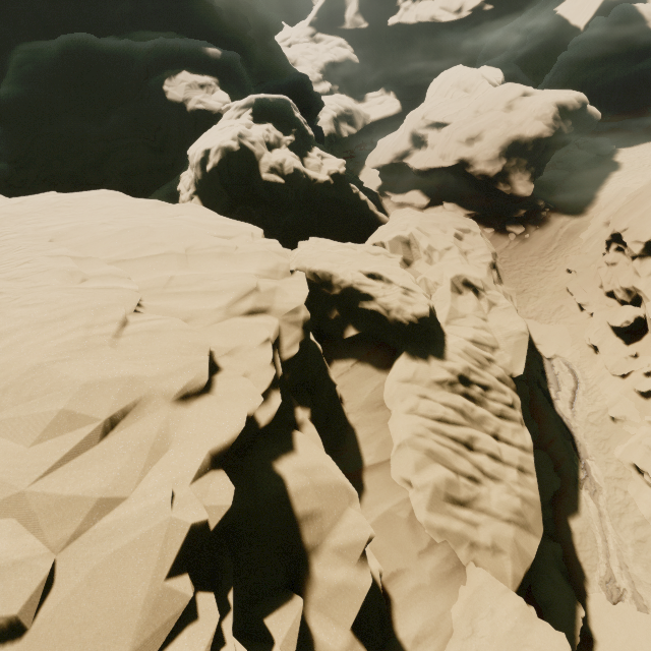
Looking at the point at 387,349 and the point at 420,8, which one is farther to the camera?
the point at 420,8

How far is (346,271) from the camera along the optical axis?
482 inches

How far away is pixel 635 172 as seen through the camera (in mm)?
25016

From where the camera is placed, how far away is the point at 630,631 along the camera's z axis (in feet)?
32.5

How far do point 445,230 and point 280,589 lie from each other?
56.1 ft

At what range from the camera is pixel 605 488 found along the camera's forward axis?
12.4m

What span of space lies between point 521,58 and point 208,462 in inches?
3053

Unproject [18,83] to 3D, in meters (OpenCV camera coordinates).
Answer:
(-18.37, -14.47, 19.50)

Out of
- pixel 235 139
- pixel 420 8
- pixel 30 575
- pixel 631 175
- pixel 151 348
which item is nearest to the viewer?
pixel 30 575

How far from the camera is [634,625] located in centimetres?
1000

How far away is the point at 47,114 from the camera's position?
19.7m

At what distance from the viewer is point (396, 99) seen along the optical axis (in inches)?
1804

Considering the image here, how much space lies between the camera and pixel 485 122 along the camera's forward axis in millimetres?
26031

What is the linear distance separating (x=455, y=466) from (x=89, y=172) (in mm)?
24508

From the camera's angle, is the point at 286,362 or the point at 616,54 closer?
the point at 286,362

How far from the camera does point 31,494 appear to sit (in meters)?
4.26

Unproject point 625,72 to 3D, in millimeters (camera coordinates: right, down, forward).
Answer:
(30457, -25699, 33094)

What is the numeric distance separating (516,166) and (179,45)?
2508 cm

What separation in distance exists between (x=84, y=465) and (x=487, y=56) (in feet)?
214

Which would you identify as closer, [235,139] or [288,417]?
[288,417]

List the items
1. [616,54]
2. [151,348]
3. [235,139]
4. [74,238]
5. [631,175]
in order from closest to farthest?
1. [151,348]
2. [74,238]
3. [235,139]
4. [631,175]
5. [616,54]

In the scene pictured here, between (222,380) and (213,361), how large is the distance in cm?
78

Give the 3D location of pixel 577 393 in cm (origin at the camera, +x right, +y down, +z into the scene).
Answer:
(1156, 311, 1495)
